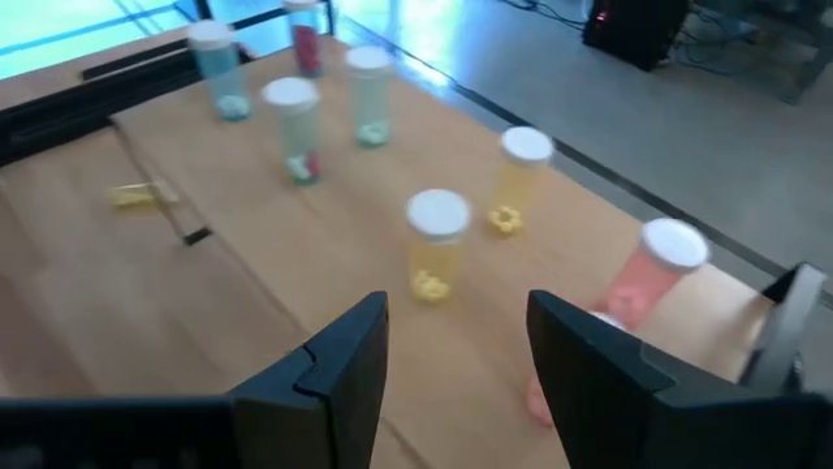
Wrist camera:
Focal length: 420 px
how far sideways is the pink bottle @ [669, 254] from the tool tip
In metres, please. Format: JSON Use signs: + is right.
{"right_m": 0.090}

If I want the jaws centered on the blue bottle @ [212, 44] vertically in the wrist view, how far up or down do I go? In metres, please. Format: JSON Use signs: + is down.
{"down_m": -0.076}

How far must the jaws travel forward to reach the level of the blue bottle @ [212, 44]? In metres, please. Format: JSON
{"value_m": 0.192}

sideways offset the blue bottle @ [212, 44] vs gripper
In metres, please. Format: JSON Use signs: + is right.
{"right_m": -0.144}

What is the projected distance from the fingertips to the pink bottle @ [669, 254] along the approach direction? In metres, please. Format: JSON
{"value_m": 0.063}

